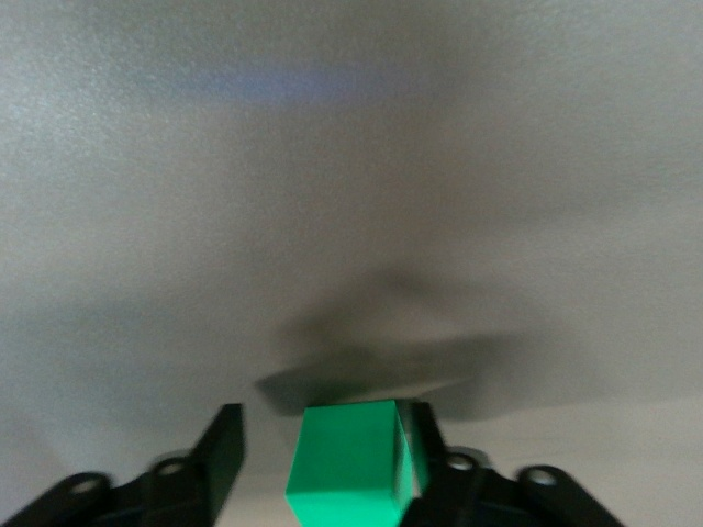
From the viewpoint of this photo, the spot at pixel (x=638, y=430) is 157 millimetres away.
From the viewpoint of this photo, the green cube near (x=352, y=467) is 142 millimetres away.
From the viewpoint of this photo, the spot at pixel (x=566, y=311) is 133 millimetres away.
